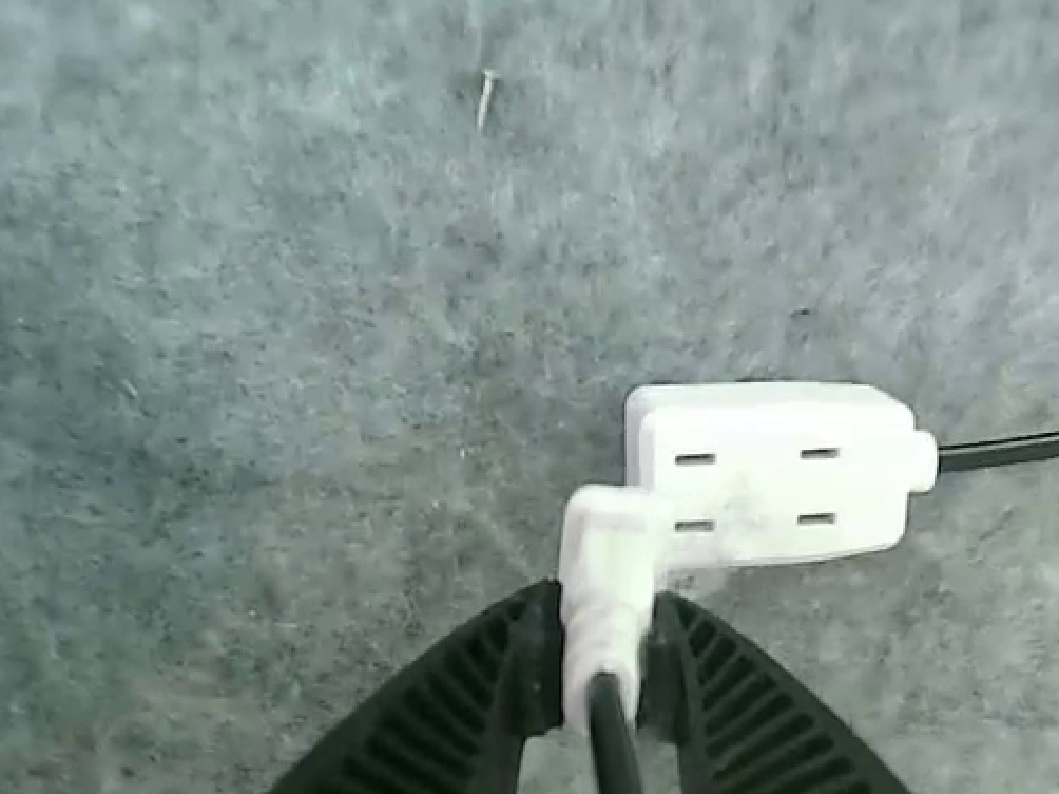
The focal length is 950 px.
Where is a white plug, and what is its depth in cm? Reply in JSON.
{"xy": [773, 471], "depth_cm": 16.2}
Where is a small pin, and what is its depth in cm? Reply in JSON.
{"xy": [488, 74], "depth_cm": 15.4}
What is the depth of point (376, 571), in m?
0.18
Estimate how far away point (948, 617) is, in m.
0.20
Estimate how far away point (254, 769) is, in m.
0.18
